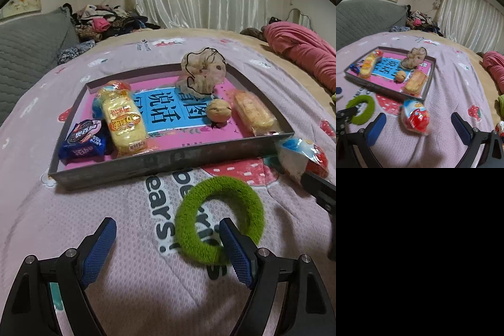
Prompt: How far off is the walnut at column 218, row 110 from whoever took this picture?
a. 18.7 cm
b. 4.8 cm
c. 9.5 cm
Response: a

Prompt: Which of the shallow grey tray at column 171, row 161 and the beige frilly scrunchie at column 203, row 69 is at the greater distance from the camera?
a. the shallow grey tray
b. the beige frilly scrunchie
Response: b

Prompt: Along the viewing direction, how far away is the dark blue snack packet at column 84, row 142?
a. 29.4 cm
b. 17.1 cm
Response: b

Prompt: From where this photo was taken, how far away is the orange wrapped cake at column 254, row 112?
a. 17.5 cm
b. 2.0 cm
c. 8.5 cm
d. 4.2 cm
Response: a

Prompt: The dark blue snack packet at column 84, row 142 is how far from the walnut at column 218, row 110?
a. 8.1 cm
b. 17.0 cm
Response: b

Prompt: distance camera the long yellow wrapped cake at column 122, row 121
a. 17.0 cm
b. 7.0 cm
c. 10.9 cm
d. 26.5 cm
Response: a

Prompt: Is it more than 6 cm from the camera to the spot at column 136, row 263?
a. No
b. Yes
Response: b

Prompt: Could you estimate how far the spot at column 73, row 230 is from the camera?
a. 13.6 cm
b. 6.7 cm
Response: a

